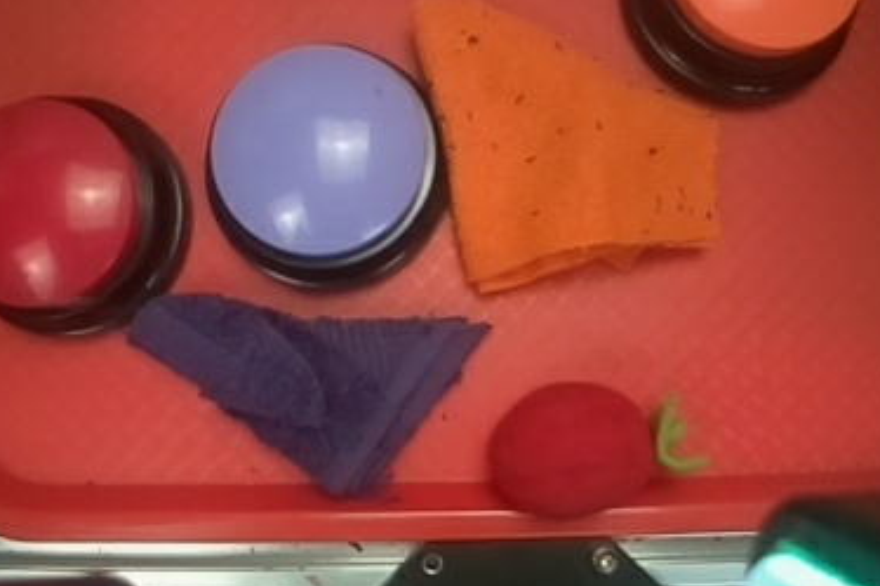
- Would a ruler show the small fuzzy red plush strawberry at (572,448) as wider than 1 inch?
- Yes.
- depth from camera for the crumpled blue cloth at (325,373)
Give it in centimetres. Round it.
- Looks like 27 centimetres.
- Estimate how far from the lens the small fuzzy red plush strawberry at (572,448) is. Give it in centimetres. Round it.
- Estimated at 24 centimetres.
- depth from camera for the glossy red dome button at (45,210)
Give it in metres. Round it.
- 0.25 metres, roughly.
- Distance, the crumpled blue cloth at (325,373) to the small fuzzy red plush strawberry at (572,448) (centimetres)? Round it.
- Best guess: 9 centimetres.
